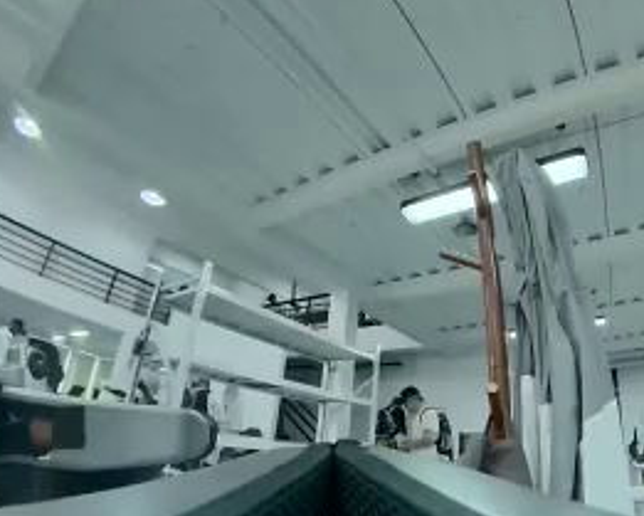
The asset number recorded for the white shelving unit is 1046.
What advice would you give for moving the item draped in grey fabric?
Grip the upright pole firmly and keep it vertical so that the hanging fabric does not make it tip over.
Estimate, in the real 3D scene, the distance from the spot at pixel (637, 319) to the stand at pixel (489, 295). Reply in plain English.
In the real scene, the spot at pixel (637, 319) and the stand at pixel (489, 295) are separated by 5.46 m, point to point.
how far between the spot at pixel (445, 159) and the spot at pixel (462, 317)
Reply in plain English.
As the crow flies, the spot at pixel (445, 159) to the spot at pixel (462, 317) is 3.06 m.
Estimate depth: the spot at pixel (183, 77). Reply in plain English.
From the lens, the spot at pixel (183, 77) is about 1.98 m away.
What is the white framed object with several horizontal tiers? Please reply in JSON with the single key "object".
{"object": "shelving unit"}
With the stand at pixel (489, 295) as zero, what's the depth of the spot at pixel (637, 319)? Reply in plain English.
The additional distance from the camera to the spot at pixel (637, 319), beyond the stand at pixel (489, 295), is 3.56 m.
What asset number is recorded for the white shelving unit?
Asset number 1046
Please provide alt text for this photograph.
A tilted, low-angle view of a bright indoor workspace with a corrugated white ceiling, shelving, a wooden pole and people in the background.
